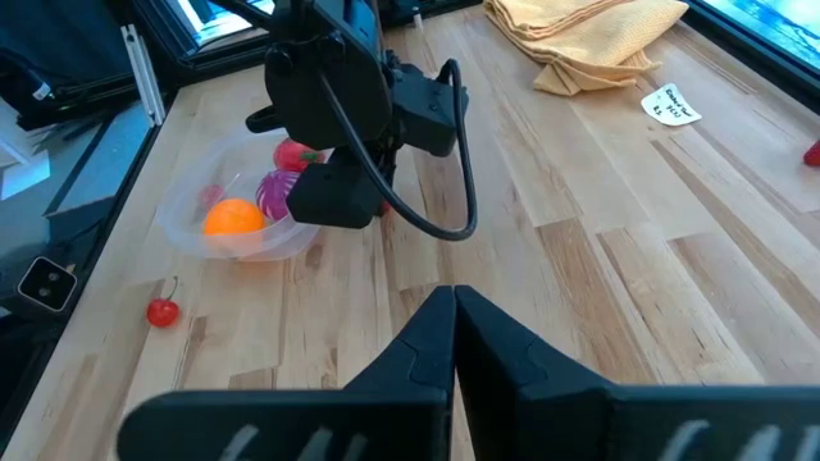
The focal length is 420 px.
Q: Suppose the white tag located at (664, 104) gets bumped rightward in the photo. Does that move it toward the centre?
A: no
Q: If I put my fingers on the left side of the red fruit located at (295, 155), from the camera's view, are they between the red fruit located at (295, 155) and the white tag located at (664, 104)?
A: no
